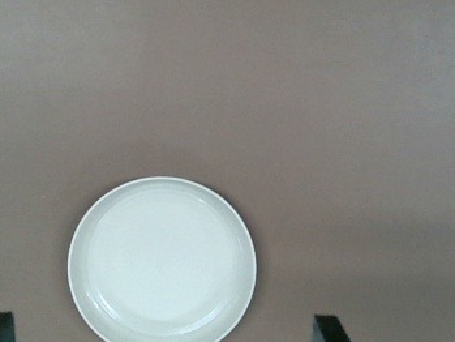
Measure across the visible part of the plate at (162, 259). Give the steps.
True size ≈ 20.2 cm
Opposite edges: (68, 268), (256, 268)
Size in pixels = 256 − 68 = 188 px
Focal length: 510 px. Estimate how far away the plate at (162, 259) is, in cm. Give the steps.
Depth = focal length × true size ÷ size in pixels = 510 × 20.2 ÷ 188 = 54.8 cm
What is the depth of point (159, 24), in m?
0.534
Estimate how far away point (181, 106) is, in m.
0.541
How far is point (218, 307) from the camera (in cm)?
54.7
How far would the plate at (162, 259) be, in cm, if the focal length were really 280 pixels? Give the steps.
Depth = focal length × true size ÷ size in pixels = 280 × 20.2 ÷ 188 = 30.1 cm
